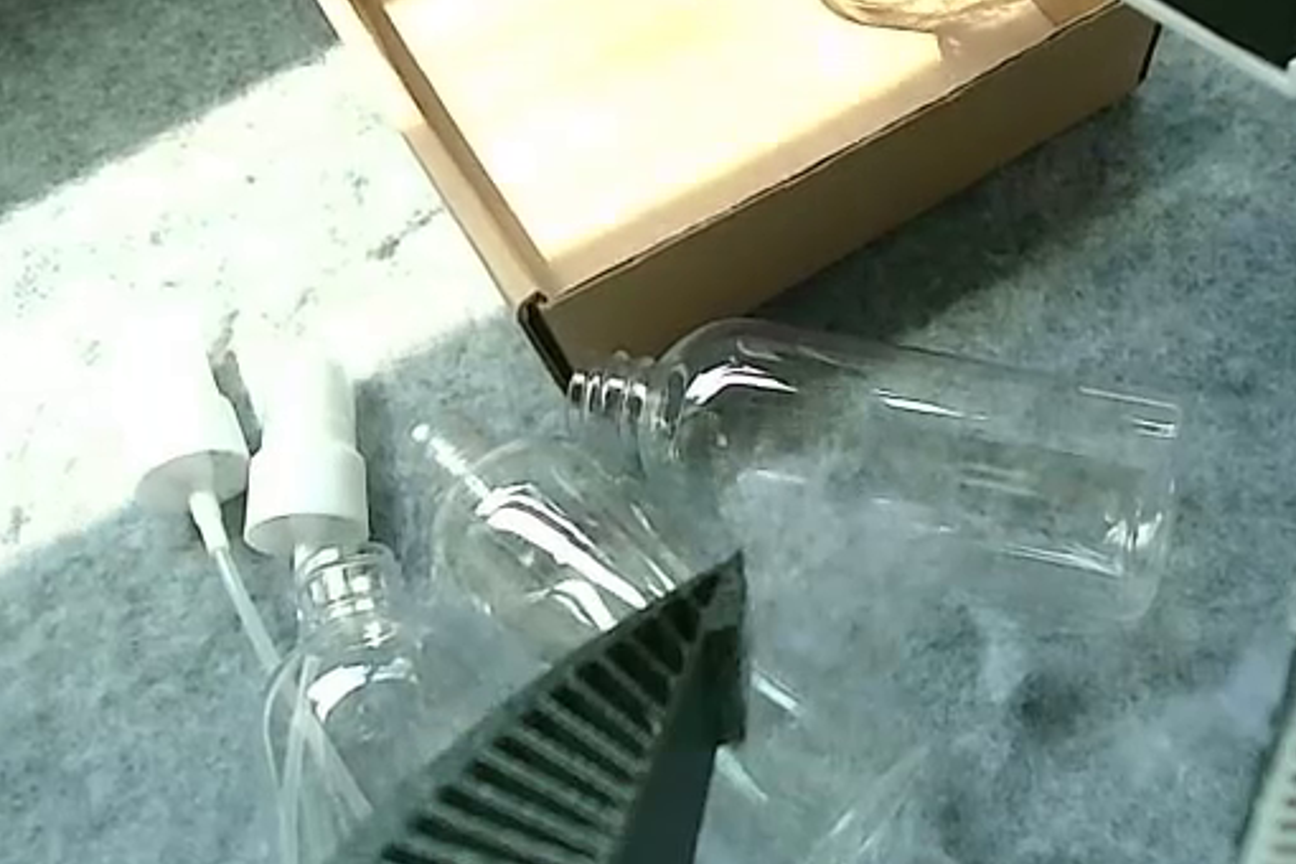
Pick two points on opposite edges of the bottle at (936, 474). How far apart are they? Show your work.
Real span ~ 12.2 cm
Endpoints: (570, 395), (1171, 526)
Span in the image = sqrt((1171 - 570)**2 + (526 - 395)**2) = 615 px
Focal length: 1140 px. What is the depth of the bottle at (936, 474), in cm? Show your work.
Depth = focal length * real span / span in the image = 1140 * 12.2 / 615 = 22.6 cm
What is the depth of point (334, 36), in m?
0.297
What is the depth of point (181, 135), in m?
0.289
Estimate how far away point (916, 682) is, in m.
0.214
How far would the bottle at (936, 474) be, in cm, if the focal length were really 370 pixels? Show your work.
Depth = focal length * real span / span in the image = 370 * 12.2 / 615 = 7.3 cm
